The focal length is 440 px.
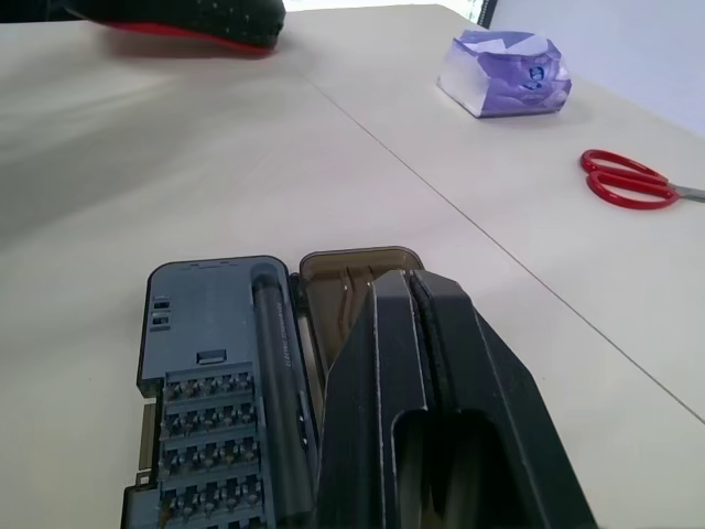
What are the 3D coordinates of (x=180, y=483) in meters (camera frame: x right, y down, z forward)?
(-0.069, 0.091, 0.179)

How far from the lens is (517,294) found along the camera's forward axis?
0.990 ft

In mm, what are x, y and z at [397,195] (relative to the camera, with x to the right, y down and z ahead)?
(43, -57, 368)

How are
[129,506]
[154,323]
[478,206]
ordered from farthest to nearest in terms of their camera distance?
1. [478,206]
2. [154,323]
3. [129,506]

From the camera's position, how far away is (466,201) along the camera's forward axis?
14.80 inches

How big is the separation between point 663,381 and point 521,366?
0.872 feet

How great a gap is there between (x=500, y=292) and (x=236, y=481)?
8.16 inches

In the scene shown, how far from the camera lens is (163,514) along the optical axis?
17.0 cm

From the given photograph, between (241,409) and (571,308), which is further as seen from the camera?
(571,308)

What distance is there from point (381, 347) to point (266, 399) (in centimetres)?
16.3

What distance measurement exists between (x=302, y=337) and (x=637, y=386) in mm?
203

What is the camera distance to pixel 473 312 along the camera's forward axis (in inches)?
2.86

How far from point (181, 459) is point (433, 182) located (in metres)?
0.30

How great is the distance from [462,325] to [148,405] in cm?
18.4

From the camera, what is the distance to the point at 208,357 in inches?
8.76

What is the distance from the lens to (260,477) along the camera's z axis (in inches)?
7.29

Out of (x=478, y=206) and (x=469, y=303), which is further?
(x=478, y=206)

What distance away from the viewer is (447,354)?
0.06 m

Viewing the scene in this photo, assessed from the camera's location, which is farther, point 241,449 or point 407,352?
point 241,449

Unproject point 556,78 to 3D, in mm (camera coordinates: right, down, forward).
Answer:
(237, -208, 484)

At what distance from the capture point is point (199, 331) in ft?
0.77

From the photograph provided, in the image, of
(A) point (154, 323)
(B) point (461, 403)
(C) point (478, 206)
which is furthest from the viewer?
(C) point (478, 206)

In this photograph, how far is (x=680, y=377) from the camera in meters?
0.27
